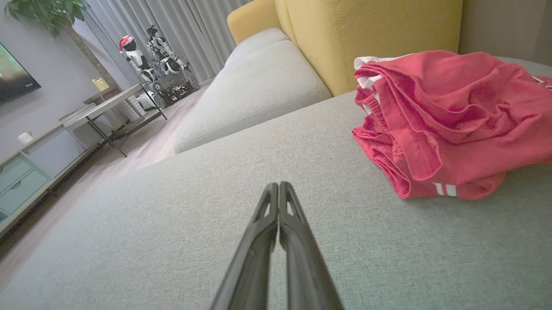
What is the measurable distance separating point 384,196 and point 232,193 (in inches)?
7.68

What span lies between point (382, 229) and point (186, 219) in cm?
25.0

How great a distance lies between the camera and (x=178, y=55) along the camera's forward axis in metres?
3.371

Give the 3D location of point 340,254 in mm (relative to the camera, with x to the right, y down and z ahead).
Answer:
(58, 75, 193)

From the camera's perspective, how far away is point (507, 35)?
394 mm

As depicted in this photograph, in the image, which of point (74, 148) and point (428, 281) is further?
point (74, 148)

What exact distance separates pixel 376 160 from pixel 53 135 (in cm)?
282.3

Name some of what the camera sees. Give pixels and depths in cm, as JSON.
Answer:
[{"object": "low table", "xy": [108, 103], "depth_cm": 182.5}]

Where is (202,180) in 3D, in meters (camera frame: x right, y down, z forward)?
(-0.127, 0.014, 0.364)

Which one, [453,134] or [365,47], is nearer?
[453,134]

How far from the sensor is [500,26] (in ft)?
1.307

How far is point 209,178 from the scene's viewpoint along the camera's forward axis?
0.359 metres

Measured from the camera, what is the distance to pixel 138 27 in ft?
10.205

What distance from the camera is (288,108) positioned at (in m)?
0.632

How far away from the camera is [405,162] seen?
0.180m

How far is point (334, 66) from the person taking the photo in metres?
0.571

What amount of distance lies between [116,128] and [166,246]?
131.32 inches

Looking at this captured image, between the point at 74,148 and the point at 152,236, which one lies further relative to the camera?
the point at 74,148
